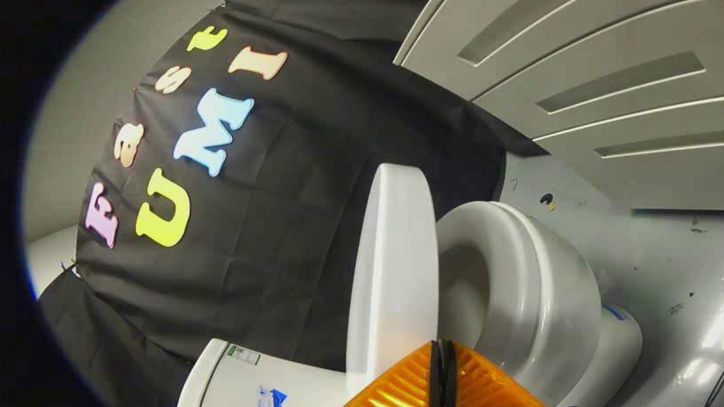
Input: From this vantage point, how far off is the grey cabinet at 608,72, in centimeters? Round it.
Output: 16
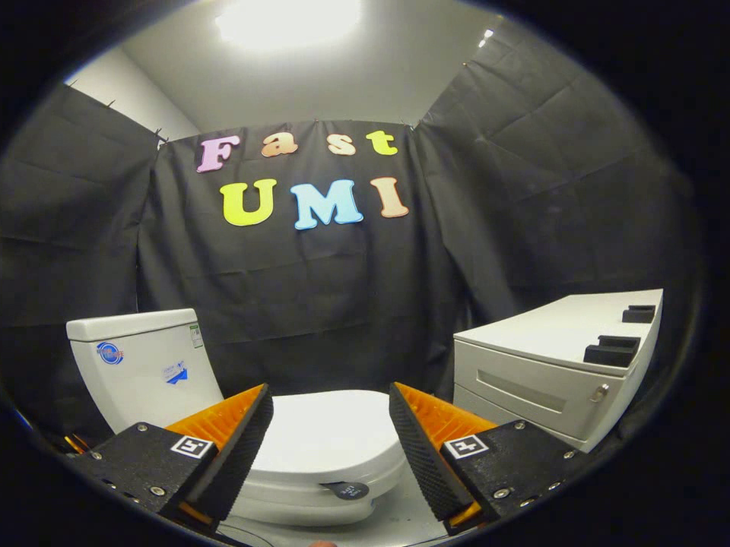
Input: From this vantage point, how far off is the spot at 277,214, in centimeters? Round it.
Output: 122
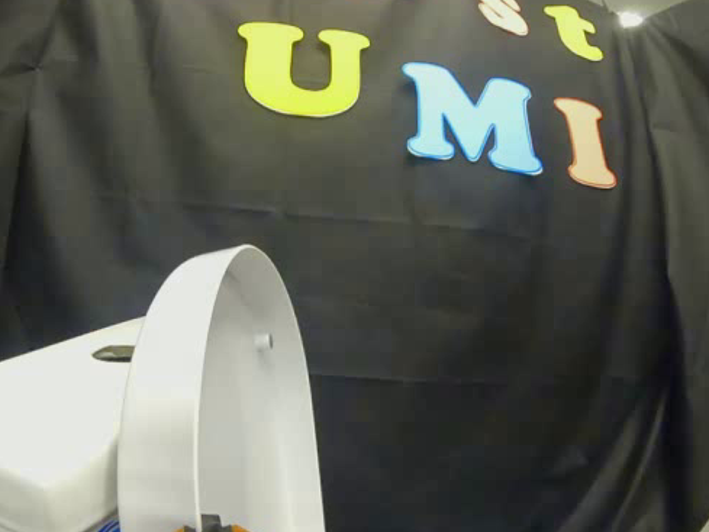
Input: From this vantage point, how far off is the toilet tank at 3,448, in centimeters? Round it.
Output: 13
